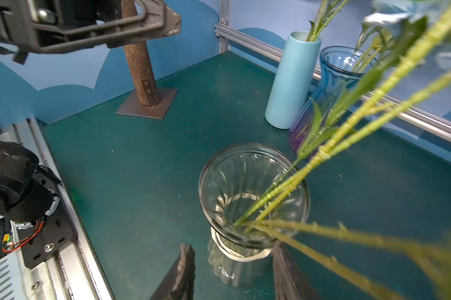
Operator: What's the straight-line gap from fingertip to the vase near (294,75)? Tell me briefly.
Robot: It's 0.412 m.
